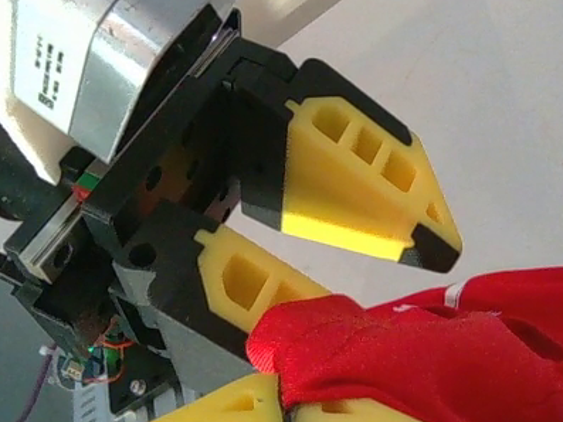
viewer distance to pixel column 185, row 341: 12.8 centimeters
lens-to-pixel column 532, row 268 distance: 36.1 centimeters
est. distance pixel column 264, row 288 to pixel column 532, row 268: 28.6 centimeters
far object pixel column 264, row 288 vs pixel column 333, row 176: pixel column 333, row 176
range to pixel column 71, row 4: 8.8 centimeters
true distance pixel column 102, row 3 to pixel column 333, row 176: 8.8 centimeters
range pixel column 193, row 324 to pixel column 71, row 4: 6.7 centimeters
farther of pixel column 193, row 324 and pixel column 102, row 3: pixel column 193, row 324
